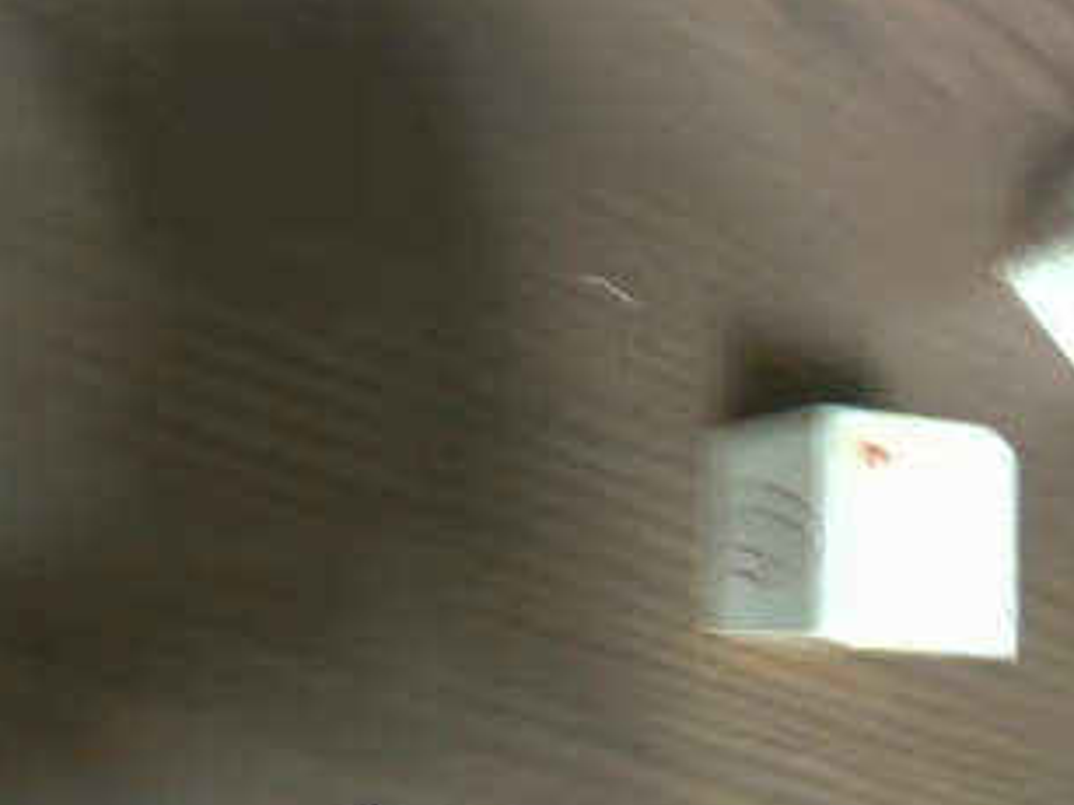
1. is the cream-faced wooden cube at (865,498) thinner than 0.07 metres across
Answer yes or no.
yes
